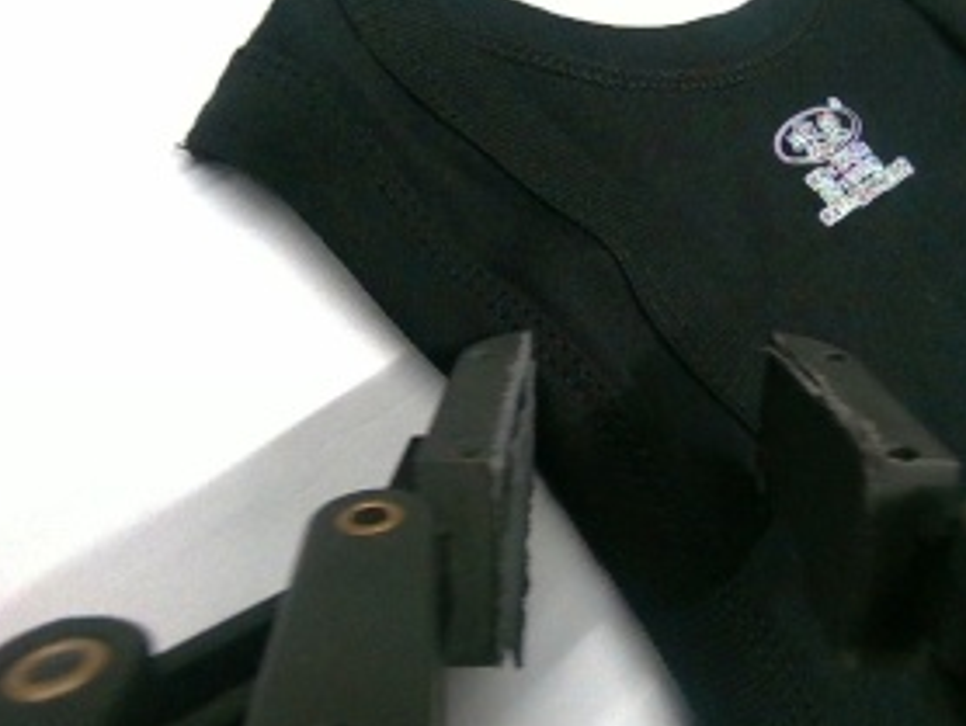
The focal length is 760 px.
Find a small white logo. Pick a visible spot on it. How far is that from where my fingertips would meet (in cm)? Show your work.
Where the fingertips would meet: at (648, 397), depth ~ 11.4 cm
Small white logo: at (842, 151), depth ~ 15.3 cm
Forward = object depth - fingertip depth = 15.3 - 11.4 = 3.9 cm
Right of the fingertips ~ 4.3 cm
Down from the fingertips ~ -4.7 cm
Distance = sqrt(forward**2 + right**2 + down**2) = sqrt(3.9**2 + 4.3**2 + (-4.7)**2) = 7.5 cm
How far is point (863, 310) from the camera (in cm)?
13.4
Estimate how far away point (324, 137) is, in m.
0.117
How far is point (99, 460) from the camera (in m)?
0.095
